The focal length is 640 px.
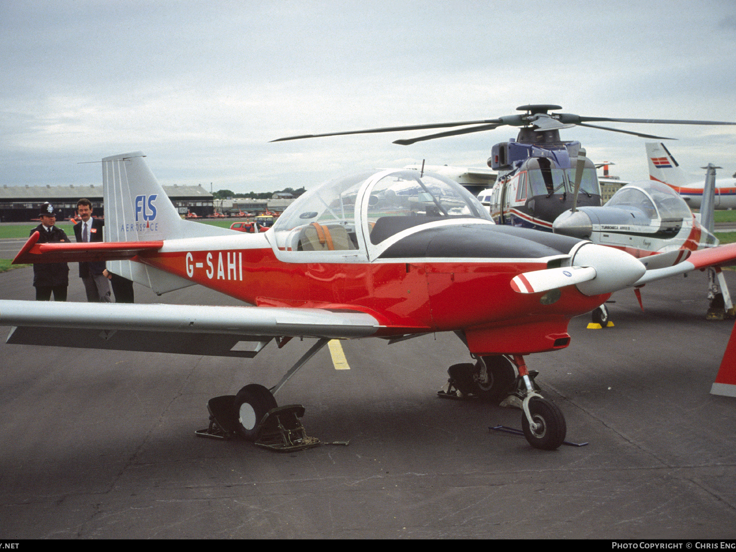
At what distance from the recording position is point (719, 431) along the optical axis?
5.18 metres

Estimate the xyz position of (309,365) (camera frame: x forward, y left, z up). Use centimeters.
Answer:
(810, 75, -114)

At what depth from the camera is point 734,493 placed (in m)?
3.90

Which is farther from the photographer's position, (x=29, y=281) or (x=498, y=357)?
(x=29, y=281)

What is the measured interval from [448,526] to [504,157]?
13292 millimetres

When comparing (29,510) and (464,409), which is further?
(464,409)

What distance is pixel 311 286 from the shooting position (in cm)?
584

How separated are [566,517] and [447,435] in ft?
5.57

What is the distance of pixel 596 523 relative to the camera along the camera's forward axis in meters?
3.53

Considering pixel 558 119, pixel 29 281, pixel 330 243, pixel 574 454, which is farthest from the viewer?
pixel 29 281

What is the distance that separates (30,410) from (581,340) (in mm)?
7164

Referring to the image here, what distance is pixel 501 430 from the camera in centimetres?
530

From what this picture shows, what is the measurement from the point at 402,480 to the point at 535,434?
1.19 meters

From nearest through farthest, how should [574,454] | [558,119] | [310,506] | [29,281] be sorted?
1. [310,506]
2. [574,454]
3. [558,119]
4. [29,281]

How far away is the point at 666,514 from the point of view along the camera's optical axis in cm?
362

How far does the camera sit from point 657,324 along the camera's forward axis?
10.5m

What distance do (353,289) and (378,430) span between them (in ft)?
4.00

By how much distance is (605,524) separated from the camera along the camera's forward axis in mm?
3508

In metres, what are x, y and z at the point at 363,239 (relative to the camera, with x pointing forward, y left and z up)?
(5.37, 0.04, 0.31)

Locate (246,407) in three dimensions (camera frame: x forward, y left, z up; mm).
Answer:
(5255, 1009, -1089)

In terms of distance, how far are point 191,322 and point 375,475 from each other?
174 centimetres

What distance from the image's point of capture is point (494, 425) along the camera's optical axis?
18.1 ft
